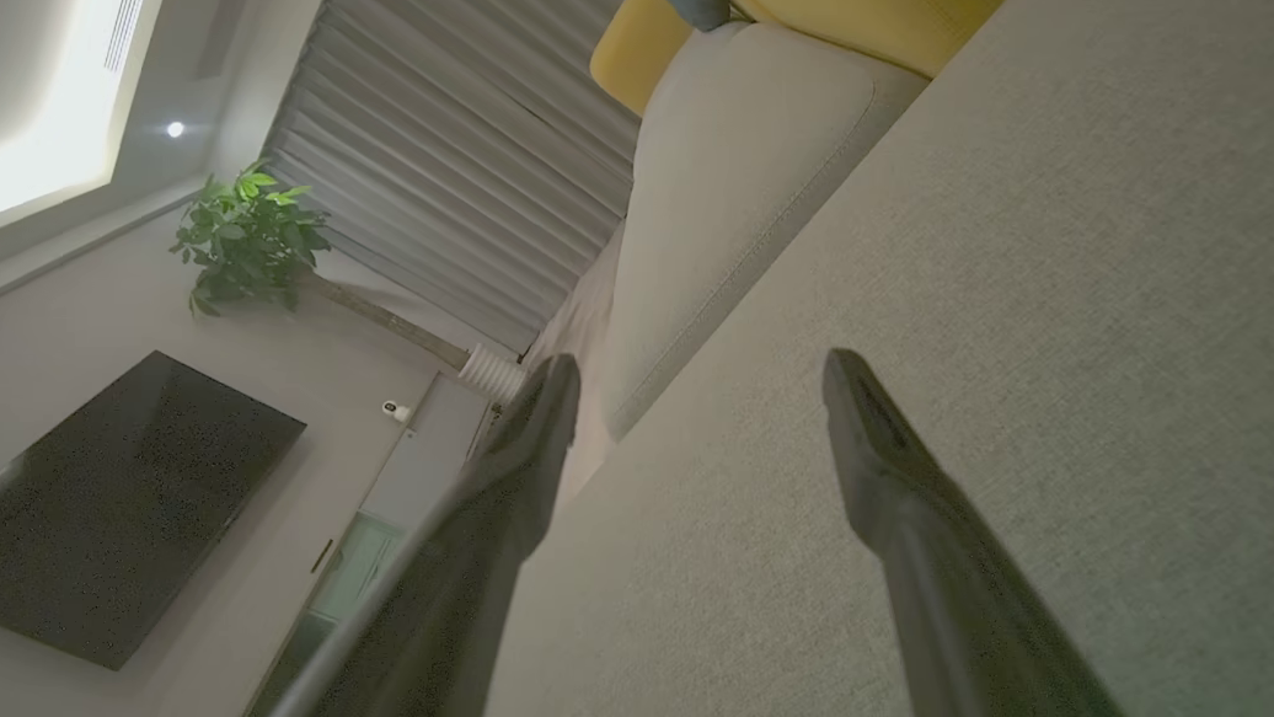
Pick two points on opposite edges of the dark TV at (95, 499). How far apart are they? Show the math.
Real size ≈ 76.1 cm
Endpoints: (28, 448), (192, 573)
Size in the image = √((192 - 28)² + (573 - 448)²) = 206 px
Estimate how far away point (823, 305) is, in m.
0.351
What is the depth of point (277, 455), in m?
2.708
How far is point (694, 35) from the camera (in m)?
2.493
